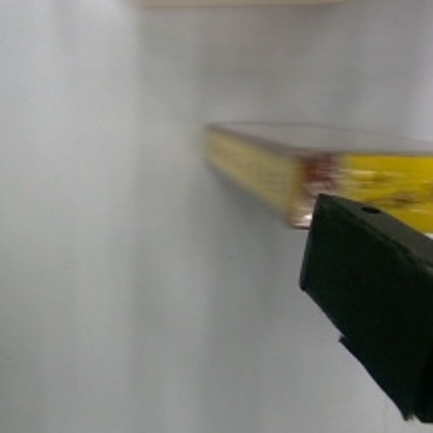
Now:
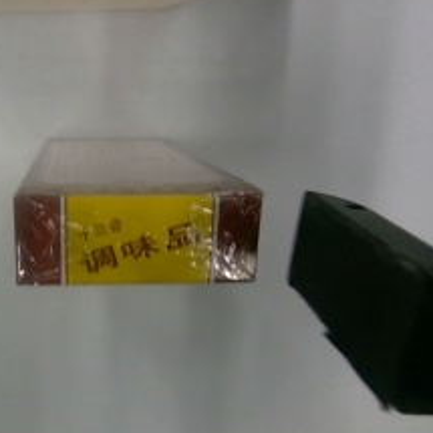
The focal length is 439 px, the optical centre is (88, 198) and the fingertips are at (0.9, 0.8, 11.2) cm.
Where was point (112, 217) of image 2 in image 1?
[385, 173]
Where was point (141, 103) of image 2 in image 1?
[294, 93]
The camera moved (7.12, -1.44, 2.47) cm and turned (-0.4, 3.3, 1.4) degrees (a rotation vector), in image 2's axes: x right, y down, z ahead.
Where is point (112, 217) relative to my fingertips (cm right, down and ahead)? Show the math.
Match in image 1: (385, 173)
Lens distortion: small
Corrected for the turn = (385, 173) rotated by (0.4, -3.3, -1.4) degrees = (349, 164)
Disparity in x = 349 − 112 = 237 px
Pixels from centre = 349 − 88 = 261 px
Depth = (focal length × move right − pixels from centre × move ahead) / disparity = (439 × 7.12 − 261 × 2.47) / 237 = (3125.68 − 644.67) / 237 = 2481.01 / 237 = 10.5 cm
Right of the camera = (x − centre x) × depth / focal length = (112 − 88) × 10.5 / 439 = 0.6 cm
Down from the camera = (y − centre y) × depth / focal length = (217 − 198) × 10.5 / 439 = 0.5 cm
From the fingertips = (right, down, depth) − fingertips = (0.6, 0.5, 10.5) − (0.9, 0.8, 11.2) = (-0.3, -0.3, -0.7) cm
Would closing now pinch that exact spot? yes
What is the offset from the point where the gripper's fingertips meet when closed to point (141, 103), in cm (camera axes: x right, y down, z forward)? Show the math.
Match in image 1: (294, 93)
Lens distortion: small
Corrected for the turn = (294, 93) rotated by (0.4, -3.3, -1.4) degrees = (262, 88)
Disparity in x = 262 − 141 = 121 px
Pixels from centre = 262 − 88 = 174 px
Depth = (focal length × move right − pixels from centre × move ahead) / disparity = (439 × 7.12 − 174 × 2.47) / 121 = (3125.68 − 429.78) / 121 = 2695.9 / 121 = 22.3 cm
Right of the camera = (x − centre x) × depth / focal length = (141 − 88) × 22.3 / 439 = 2.7 cm
Down from the camera = (y − centre y) × depth / focal length = (103 − 198) × 22.3 / 439 = -4.8 cm
From the fingertips = (right, down, depth) − fingertips = (2.7, -4.8, 22.3) − (0.9, 0.8, 11.2) = (1.8, -5.6, 11.1) cm
Would closing now pinch that exact spot? no
